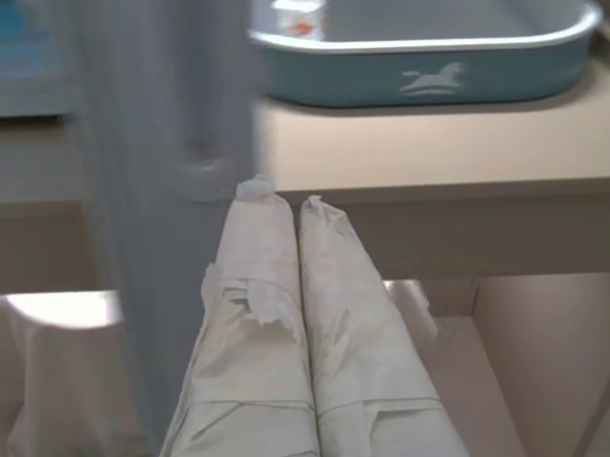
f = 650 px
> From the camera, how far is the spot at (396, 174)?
52.4 centimeters
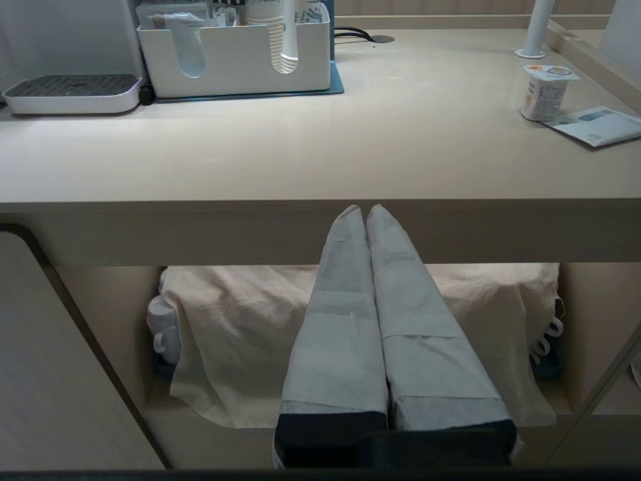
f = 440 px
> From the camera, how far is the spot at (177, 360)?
82.0 centimeters
